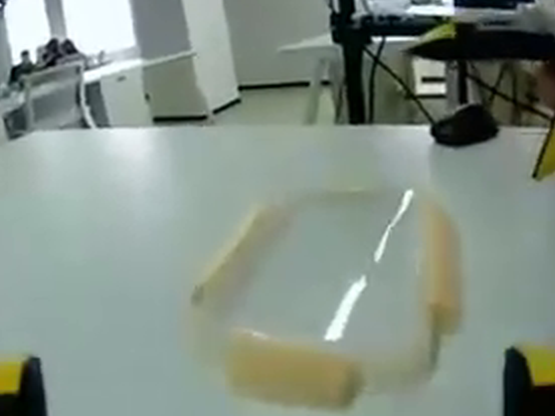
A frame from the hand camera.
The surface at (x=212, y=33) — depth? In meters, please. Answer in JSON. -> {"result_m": 4.125}
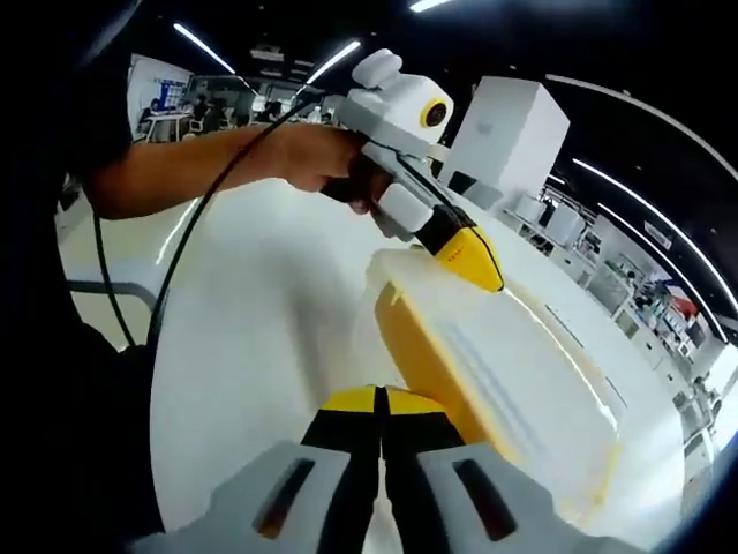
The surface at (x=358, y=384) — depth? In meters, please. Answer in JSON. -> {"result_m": 0.160}
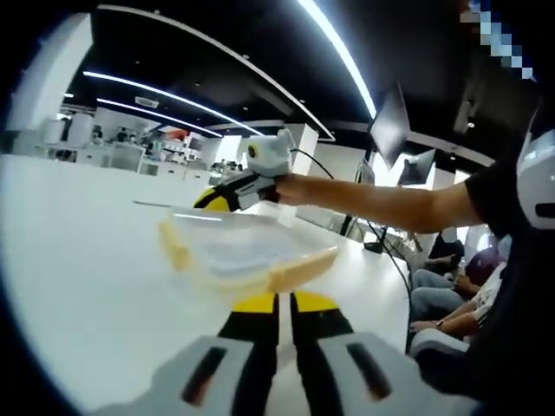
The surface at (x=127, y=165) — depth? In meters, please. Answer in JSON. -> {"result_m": 1.489}
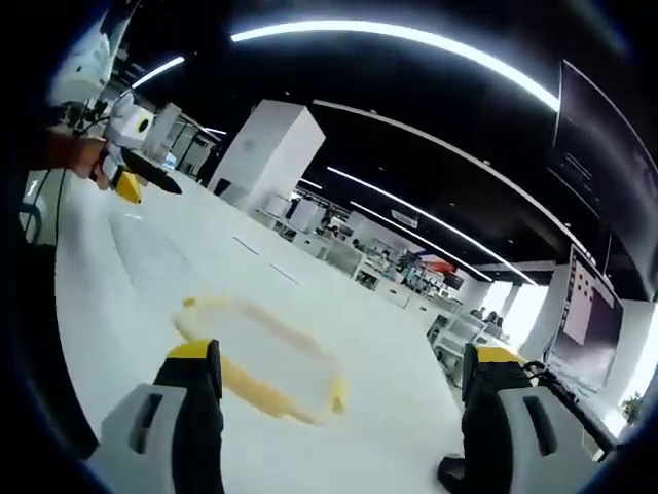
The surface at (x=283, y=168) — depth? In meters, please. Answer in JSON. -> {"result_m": 3.310}
